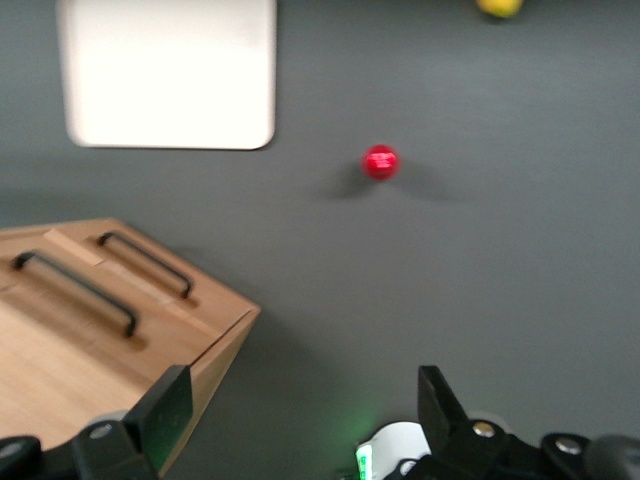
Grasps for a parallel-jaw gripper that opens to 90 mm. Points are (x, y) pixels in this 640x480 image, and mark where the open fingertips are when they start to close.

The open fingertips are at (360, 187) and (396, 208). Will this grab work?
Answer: No

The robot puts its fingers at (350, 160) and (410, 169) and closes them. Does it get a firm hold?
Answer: Yes

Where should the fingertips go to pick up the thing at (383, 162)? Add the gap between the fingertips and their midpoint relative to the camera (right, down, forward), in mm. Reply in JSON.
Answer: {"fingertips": [[363, 146], [396, 181]], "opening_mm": 66, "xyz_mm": [77, -107, 535]}

